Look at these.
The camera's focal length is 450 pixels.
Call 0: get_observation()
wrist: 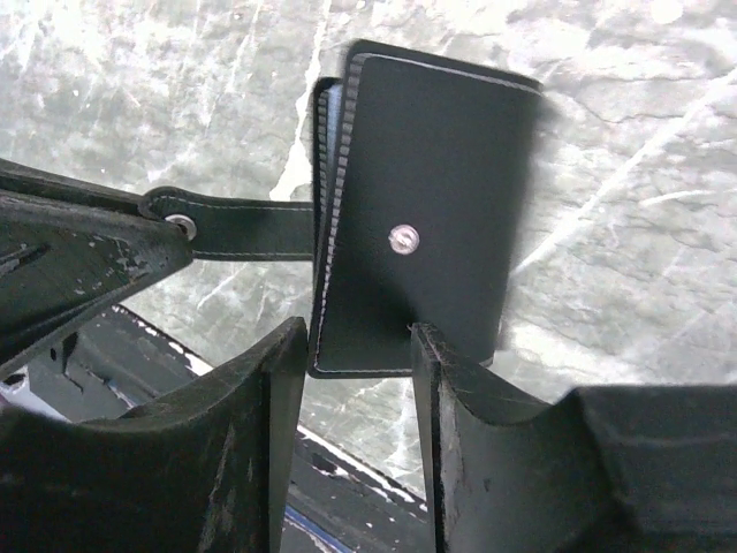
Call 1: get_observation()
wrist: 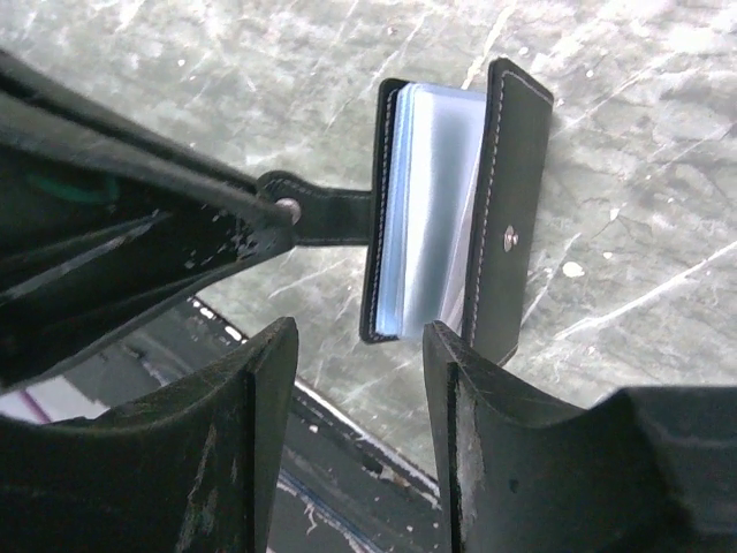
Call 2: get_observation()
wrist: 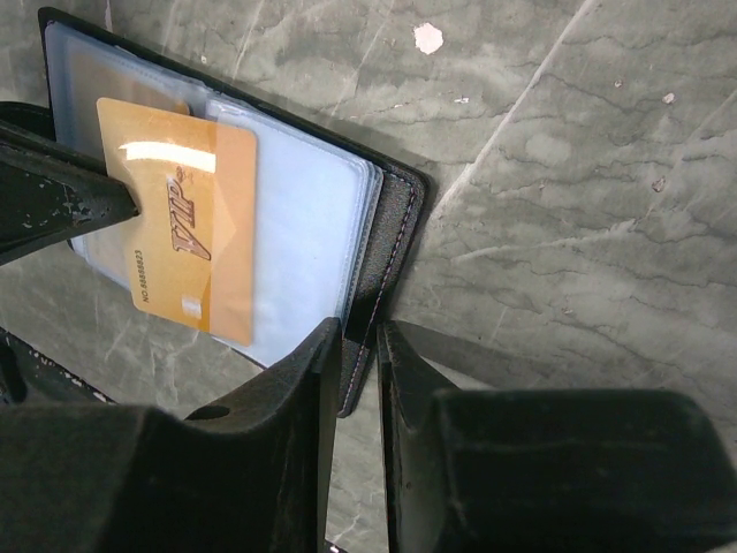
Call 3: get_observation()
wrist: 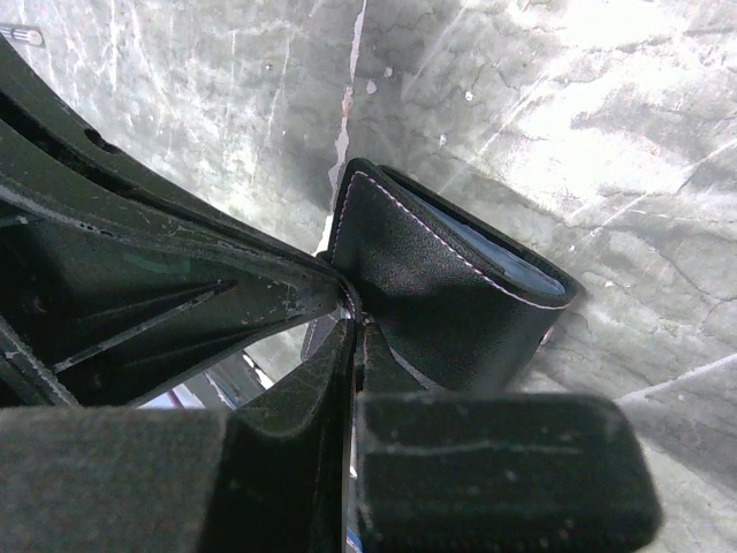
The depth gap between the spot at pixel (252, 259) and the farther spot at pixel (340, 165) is 3.9 cm.
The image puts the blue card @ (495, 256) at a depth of 12.3 cm.
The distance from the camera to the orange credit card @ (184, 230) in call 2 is 15.8 cm.
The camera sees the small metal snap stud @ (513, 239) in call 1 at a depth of 16.5 cm.
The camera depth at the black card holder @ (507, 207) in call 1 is 15.7 cm.
